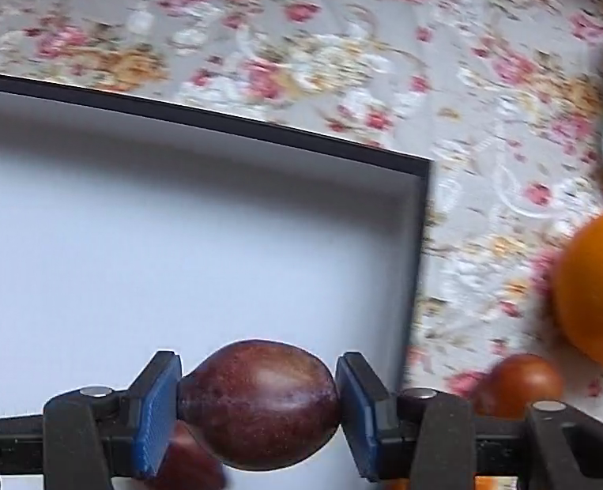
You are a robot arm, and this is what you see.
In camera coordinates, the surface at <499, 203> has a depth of 27.4 cm.
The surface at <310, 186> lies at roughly 26.0 cm from the camera.
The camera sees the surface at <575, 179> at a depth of 28.4 cm.
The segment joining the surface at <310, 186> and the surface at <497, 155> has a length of 9.9 cm.
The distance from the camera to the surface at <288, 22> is 29.4 cm.
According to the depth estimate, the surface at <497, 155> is 28.2 cm from the camera.
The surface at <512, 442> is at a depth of 9.6 cm.
